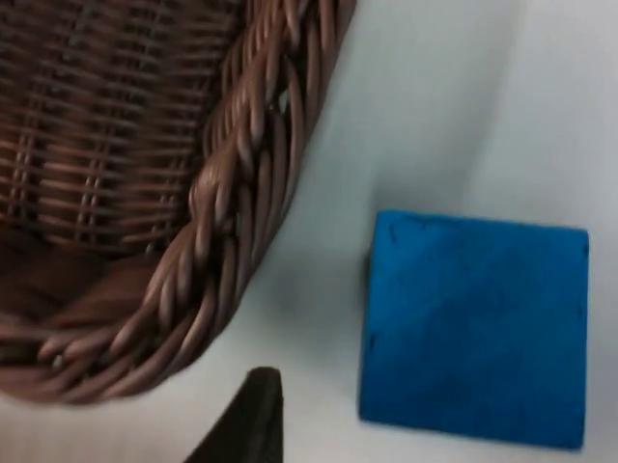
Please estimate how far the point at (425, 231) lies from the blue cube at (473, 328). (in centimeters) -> Around 2.5 cm.
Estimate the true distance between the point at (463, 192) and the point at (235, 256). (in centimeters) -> Around 9.8 cm.
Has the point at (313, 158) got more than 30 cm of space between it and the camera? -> No.
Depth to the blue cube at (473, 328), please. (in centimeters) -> Around 13.3 cm.
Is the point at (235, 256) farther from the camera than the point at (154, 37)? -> No.
